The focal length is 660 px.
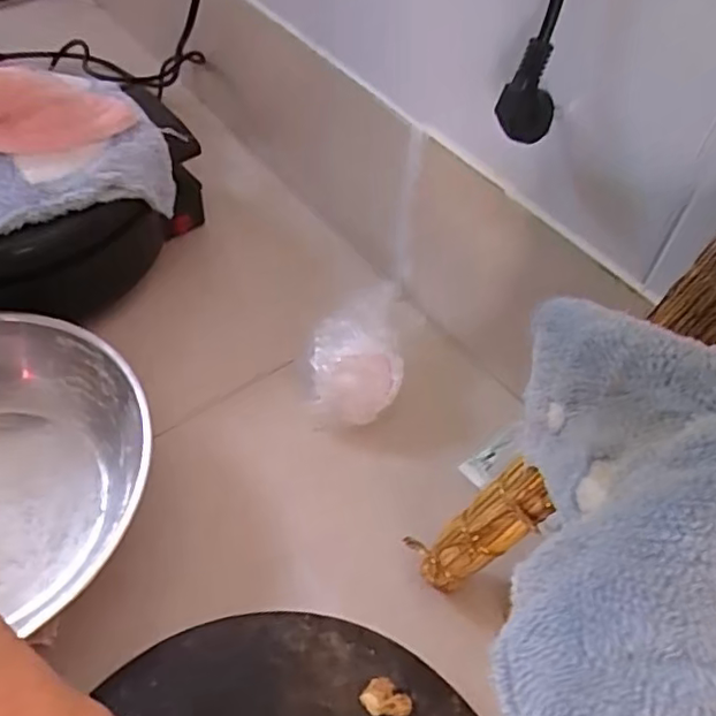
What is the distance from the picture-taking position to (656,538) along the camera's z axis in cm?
23.5

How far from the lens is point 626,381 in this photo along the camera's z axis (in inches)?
13.23

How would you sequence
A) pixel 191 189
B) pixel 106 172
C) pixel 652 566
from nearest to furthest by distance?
pixel 652 566 → pixel 106 172 → pixel 191 189

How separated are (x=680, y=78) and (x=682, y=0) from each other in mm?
51

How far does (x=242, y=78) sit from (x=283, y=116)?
0.320 ft

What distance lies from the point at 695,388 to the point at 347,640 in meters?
0.301

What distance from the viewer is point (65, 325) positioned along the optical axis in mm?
588

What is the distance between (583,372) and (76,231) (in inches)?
18.38

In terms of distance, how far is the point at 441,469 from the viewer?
0.596m

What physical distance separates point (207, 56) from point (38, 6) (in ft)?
1.550

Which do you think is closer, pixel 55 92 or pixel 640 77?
pixel 640 77

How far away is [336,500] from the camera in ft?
1.934

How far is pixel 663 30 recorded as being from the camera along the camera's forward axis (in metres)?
0.402

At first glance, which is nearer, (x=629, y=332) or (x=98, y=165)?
(x=629, y=332)

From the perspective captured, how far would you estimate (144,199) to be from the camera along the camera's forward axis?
63.4 centimetres

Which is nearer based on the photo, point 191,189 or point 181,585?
point 181,585

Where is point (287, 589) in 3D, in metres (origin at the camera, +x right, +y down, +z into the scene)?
(-0.058, 0.191, 0.543)

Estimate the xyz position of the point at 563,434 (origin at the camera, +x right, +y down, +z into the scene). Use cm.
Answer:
(12.0, 4.5, 38.7)

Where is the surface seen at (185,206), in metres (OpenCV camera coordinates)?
(-0.196, -0.172, 0.750)

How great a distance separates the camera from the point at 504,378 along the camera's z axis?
673 millimetres

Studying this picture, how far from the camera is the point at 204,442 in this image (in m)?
0.611

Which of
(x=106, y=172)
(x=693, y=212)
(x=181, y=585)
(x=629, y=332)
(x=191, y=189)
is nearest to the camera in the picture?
(x=629, y=332)

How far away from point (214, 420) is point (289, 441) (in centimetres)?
7.4
